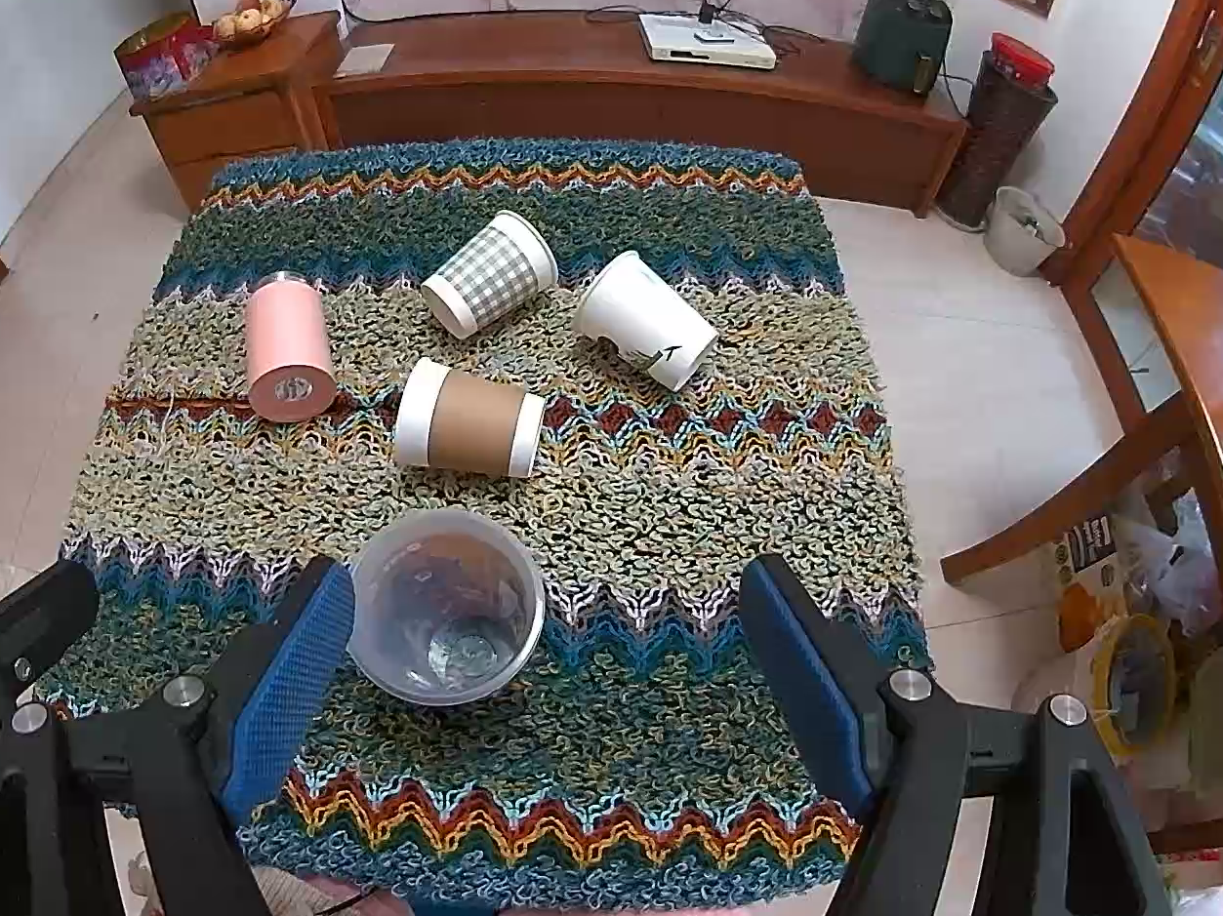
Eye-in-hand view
Between the knitted cloth and the wooden TV cabinet, the one that comes first in depth is the knitted cloth.
The pink tumbler has a depth from the camera of 38.4 cm.
Of the brown-sleeved paper cup located at <470, 430> and the grey checked cup located at <491, 285>, the more remote from the camera is the grey checked cup.
Measured along its longest side, the white cup located at <644, 320> is about 9.1 cm.
The real width of the brown-sleeved paper cup located at <470, 430> is roughly 5.9 cm.
